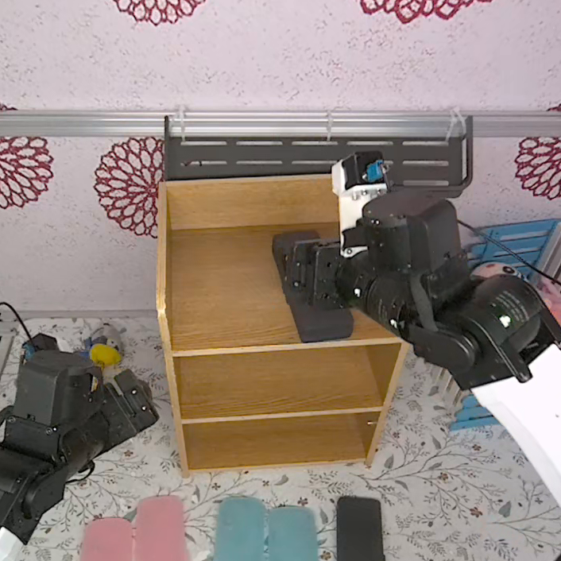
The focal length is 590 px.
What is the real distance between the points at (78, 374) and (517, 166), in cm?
89.0
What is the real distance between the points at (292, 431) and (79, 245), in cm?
55.2
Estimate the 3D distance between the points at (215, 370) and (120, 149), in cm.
41.5
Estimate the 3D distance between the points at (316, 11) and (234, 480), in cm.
72.4
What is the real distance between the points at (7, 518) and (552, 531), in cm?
83.3
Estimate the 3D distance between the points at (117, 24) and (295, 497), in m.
0.77
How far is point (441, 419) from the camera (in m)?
1.07
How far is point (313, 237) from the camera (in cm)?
57.3
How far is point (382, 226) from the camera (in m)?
0.46
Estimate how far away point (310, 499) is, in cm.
97.4
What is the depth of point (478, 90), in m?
0.93
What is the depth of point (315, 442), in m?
1.01
